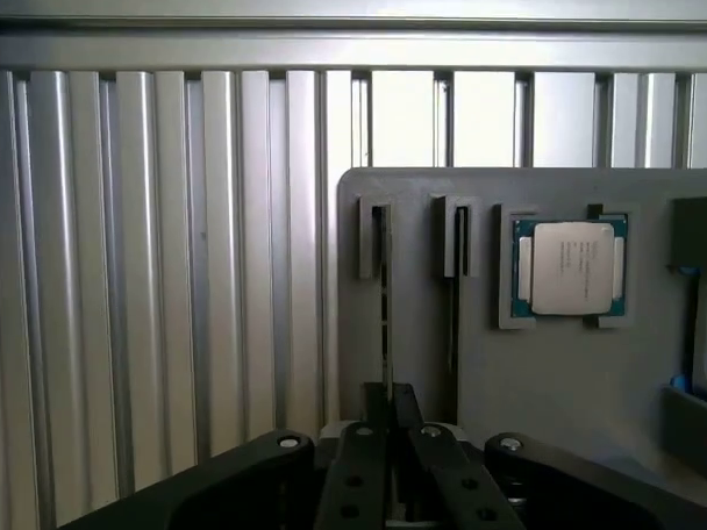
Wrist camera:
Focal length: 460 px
Quick one: depth of the spot at pixel (327, 351)?
1: 22.3 centimetres 2: 10.2 centimetres
1
Could you estimate how far the spot at pixel (569, 403) is from the camera?
1: 47.7 centimetres 2: 102.3 centimetres 3: 22.2 centimetres
3
Can you tell how far the spot at pixel (686, 158) is from the camera?
1: 22.7 centimetres 2: 36.0 centimetres 3: 14.3 centimetres 4: 9.0 centimetres
1
Depth of the spot at pixel (521, 283) from the viewer?
1: 20.6 centimetres 2: 9.9 centimetres 3: 4.8 centimetres 4: 2.3 centimetres
1
How far away does the spot at pixel (498, 293) sit from the point where this was shot?
1: 21.0 centimetres 2: 79.0 centimetres 3: 40.7 centimetres
1
